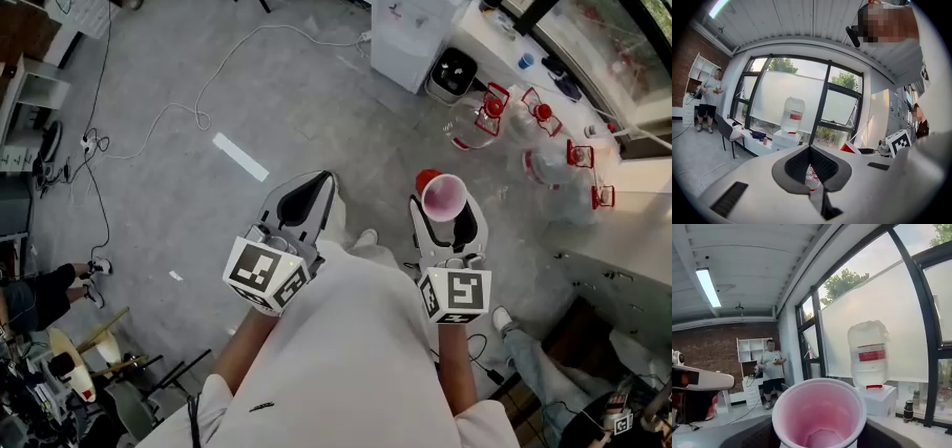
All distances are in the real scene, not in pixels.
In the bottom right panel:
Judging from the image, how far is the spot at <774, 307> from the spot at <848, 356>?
2.96m

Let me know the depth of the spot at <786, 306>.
3.08m

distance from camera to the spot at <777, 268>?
2.07m

